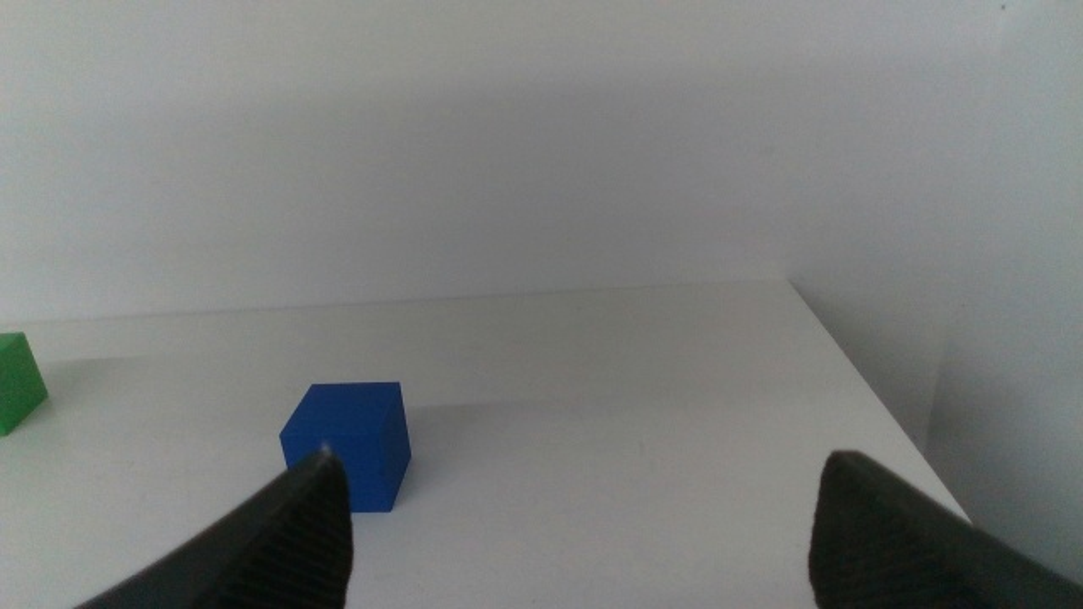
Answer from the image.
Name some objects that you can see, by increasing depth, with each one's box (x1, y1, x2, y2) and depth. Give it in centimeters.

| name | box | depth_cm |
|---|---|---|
| blue cube | [279, 382, 411, 513] | 39.3 |
| green cube | [0, 333, 47, 436] | 51.9 |

